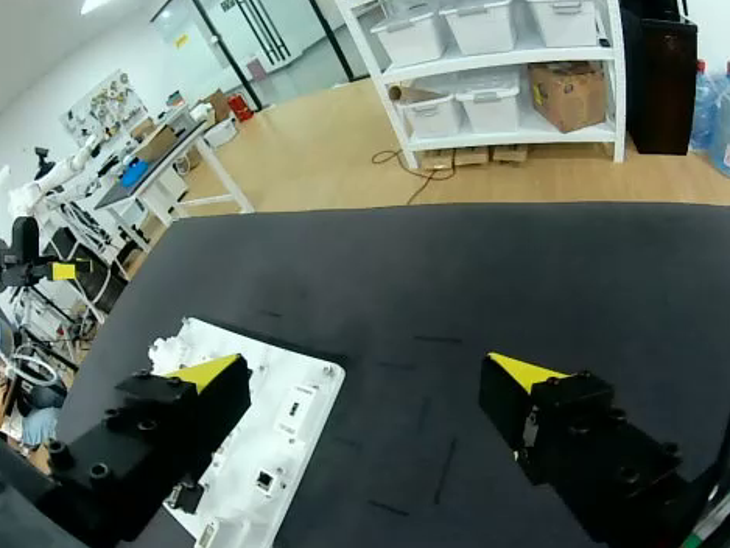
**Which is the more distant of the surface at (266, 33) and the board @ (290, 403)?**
surface at (266, 33)

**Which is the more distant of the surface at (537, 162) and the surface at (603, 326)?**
surface at (537, 162)

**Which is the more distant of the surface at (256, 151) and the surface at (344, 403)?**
surface at (256, 151)

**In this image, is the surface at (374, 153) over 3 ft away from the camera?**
Yes

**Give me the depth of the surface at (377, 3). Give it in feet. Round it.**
5

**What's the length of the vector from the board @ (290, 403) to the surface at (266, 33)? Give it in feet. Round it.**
12

